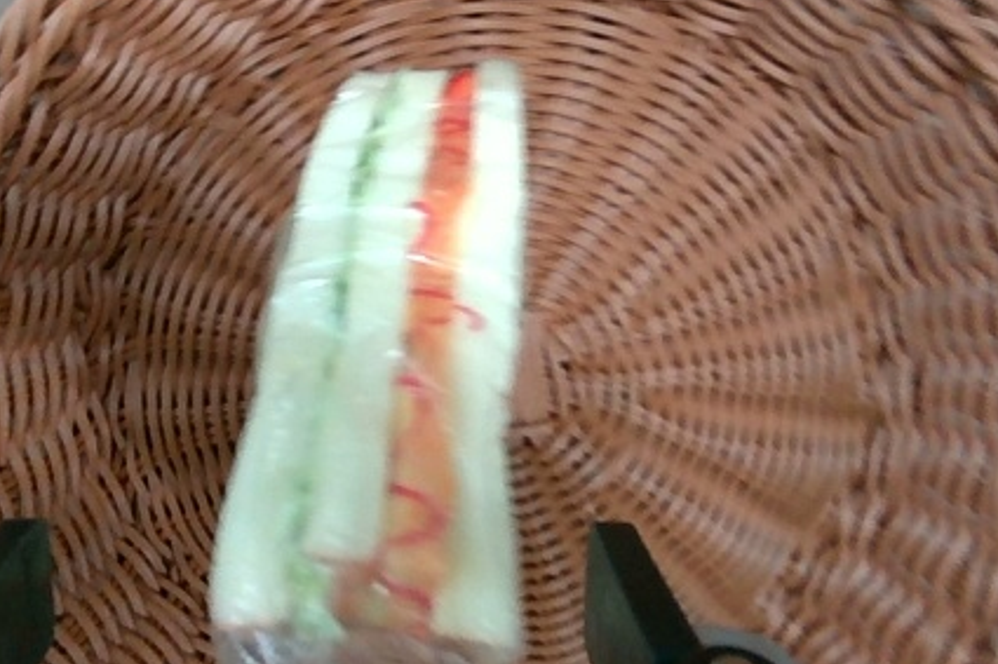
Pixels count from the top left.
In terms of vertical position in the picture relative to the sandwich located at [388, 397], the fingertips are further down.
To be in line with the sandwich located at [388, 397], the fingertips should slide 1.1 centimetres right.
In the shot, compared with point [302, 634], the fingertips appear higher.
